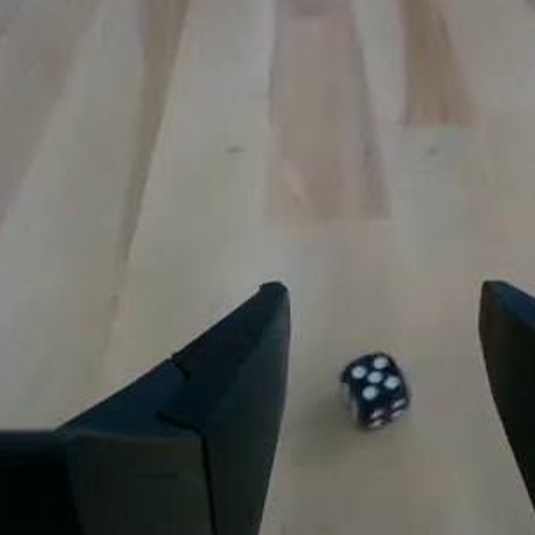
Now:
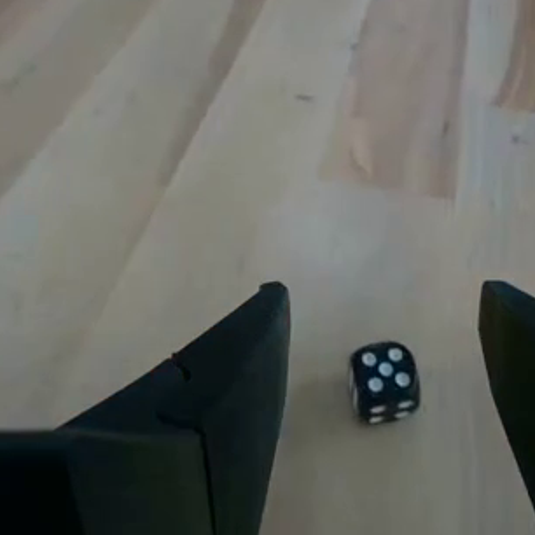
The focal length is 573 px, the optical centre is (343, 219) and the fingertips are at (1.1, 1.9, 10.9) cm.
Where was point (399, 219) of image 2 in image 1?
[347, 242]
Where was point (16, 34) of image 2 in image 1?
out of view
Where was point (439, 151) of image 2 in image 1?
[366, 175]
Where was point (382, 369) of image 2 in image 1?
[371, 378]
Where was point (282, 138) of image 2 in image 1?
[224, 191]
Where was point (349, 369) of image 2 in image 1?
[342, 385]
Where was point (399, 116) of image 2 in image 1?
[324, 150]
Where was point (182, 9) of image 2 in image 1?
[95, 87]
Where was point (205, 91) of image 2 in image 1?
[140, 160]
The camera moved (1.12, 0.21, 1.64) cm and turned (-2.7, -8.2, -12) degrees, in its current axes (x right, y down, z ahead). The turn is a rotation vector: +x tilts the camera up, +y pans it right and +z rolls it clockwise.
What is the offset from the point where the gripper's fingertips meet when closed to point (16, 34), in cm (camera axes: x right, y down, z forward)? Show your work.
Match in image 1: out of view, so can't triangulate
Estimated depth ≈ 22.6 cm
Right of the camera = (x − centre x) × depth / focal length = (16 − 343) × 22.6 / 573 = -12.9 cm
Down from the camera = (y − centre y) × depth / focal length = (34 − 219) × 22.6 / 573 = -7.3 cm
Offset = (right, down, depth) − fingertips = (-12.9, -7.3, 22.6) − (1.1, 1.9, 10.9) = (-14.0, -9.2, 11.7) cm
Between the fingers? no
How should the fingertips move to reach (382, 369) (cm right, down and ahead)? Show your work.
Match in image 1: (371, 378)
Lens distortion: small
With the camera's turn undone = (371, 378) rotated by (2.7, 8.2, 12) degrees = (422, 362)
Parallax in x = 422 − 382 = 40 px
Pixels from centre = 422 − 343 = 79 px
Depth = (focal length × move right − pixels from centre × move ahead) / parallax = (573 × 1.12 − 79 × 1.64) / 40 = (641.76 − 129.56) / 40 = 512.2 / 40 = 12.8 cm
Right of the camera = (x − centre x) × depth / focal length = (382 − 343) × 12.8 / 573 = 0.9 cm
Down from the camera = (y − centre y) × depth / focal length = (369 − 219) × 12.8 / 573 = 3.4 cm
Offset = (right, down, depth) − fingertips = (0.9, 3.4, 12.8) − (1.1, 1.9, 10.9) = (-0.2, 1.5, 1.9) cm
Between the fingers? no
